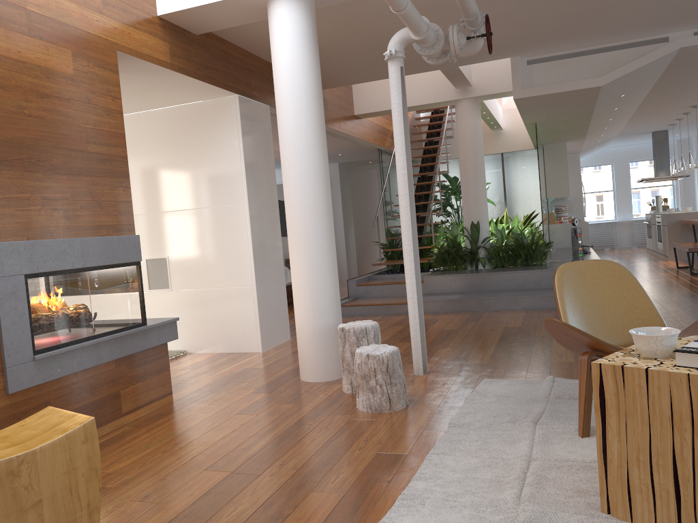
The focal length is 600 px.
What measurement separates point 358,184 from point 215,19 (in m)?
8.70

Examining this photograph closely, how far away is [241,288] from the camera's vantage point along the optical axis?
539 centimetres

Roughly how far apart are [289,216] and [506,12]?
2.63 meters

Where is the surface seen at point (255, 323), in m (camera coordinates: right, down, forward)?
(-0.83, 0.55, 5.37)

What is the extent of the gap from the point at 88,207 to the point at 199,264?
2050 millimetres

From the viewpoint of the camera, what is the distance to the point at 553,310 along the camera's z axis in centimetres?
633

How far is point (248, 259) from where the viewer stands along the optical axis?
5.35 meters

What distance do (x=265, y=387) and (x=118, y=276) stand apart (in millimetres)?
1203

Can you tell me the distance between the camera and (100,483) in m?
2.14

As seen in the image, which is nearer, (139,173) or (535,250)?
(139,173)

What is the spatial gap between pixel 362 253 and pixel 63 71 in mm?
9944

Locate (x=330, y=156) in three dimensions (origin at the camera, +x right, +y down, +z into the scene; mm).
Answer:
(-322, -1866, 10780)

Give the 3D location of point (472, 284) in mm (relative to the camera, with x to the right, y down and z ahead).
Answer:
(1490, 275, 7278)

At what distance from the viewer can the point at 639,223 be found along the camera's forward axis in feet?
49.7

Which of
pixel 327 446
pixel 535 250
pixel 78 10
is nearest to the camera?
pixel 327 446

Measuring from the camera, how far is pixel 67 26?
344 cm

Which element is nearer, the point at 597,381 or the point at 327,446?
the point at 597,381

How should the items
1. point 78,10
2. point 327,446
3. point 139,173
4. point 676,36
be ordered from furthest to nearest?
1. point 676,36
2. point 139,173
3. point 78,10
4. point 327,446

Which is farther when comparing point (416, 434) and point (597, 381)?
point (416, 434)

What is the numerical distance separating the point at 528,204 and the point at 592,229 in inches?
184

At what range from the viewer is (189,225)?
18.1 feet

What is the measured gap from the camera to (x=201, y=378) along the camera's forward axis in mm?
4539

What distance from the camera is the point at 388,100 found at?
8.07m
